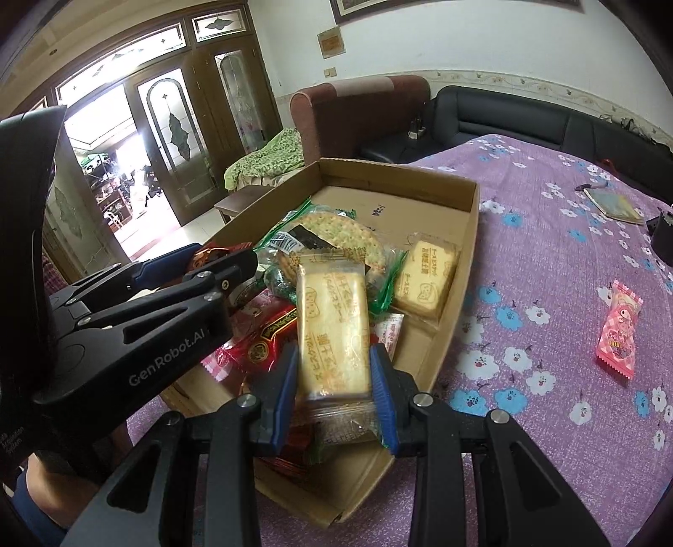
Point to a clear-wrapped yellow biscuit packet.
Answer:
(332,319)

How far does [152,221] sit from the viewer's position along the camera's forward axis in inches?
108.83

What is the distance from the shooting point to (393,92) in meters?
1.16

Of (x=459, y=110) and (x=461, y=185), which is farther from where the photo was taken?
(x=459, y=110)

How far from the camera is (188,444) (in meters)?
0.06

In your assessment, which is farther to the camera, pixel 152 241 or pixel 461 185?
pixel 152 241

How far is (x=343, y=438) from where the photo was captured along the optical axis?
0.352ft

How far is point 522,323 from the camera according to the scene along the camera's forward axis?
0.14 meters

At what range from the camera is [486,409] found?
0.11 meters

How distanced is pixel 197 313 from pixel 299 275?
0.07 m

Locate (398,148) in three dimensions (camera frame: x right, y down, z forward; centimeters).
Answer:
(32.7, -69.3, 117.3)

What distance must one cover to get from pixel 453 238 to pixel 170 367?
0.763 ft

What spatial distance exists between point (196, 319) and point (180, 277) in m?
0.10

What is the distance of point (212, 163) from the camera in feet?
8.19

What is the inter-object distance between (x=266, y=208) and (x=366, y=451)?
24.3 cm

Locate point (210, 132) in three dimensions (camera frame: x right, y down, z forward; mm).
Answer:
(-1388, -1685, 2297)

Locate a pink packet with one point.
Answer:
(618, 332)

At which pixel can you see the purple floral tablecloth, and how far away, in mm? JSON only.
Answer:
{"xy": [525, 235], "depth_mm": 205}

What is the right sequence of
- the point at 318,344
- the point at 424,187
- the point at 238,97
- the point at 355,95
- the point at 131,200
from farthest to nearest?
the point at 131,200, the point at 238,97, the point at 355,95, the point at 424,187, the point at 318,344

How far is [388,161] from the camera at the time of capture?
112.5 centimetres
